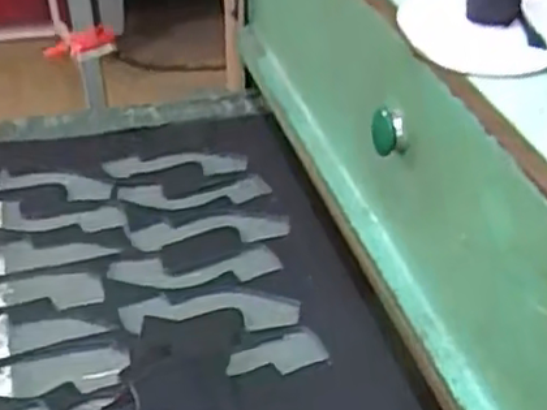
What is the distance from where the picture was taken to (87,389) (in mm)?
756

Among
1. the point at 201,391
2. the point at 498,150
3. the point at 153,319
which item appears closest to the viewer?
the point at 498,150

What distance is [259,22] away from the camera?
1028 millimetres

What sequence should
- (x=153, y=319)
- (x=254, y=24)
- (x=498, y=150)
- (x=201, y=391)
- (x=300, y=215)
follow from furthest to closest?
(x=254, y=24), (x=300, y=215), (x=153, y=319), (x=201, y=391), (x=498, y=150)

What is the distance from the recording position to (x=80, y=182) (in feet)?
3.455

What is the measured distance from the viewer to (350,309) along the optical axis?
2.612 feet

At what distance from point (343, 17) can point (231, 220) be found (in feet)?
0.827

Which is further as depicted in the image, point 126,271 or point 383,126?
point 126,271

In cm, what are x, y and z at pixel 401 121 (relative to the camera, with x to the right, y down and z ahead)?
(9.9, -6.4, 64.9)

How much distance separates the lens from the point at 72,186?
1.055 metres

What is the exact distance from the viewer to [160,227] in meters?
0.940

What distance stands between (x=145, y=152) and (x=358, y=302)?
14.51 inches

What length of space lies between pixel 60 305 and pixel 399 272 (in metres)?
0.361

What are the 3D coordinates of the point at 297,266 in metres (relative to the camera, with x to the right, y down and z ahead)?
(0.025, 0.063, 0.861)

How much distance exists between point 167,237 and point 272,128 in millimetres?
247

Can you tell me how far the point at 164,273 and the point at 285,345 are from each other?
0.591 feet

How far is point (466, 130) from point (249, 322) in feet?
1.103

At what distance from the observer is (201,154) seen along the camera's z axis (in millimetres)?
1083

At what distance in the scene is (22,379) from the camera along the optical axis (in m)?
0.786

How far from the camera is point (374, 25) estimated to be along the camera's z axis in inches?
30.37

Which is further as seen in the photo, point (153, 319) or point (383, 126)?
point (153, 319)

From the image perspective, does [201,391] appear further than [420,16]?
Yes

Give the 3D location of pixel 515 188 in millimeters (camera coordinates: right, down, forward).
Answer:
(150, -11, 513)
